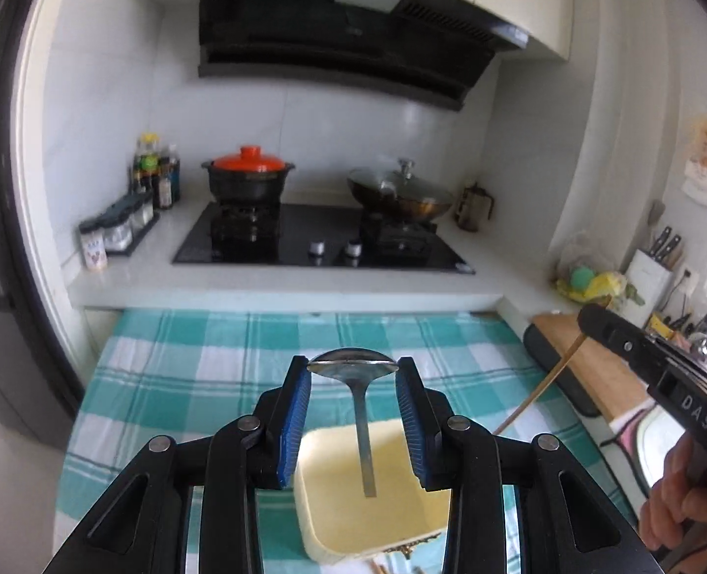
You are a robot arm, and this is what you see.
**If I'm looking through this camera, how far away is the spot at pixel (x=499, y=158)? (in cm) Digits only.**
97.9

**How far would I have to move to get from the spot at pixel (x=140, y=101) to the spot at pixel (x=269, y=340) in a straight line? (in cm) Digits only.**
86.3

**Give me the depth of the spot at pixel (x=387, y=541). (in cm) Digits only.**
25.7

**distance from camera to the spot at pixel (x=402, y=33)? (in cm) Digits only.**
63.9

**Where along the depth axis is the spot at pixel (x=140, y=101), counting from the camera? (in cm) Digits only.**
64.6

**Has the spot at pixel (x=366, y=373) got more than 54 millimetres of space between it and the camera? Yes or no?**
Yes.

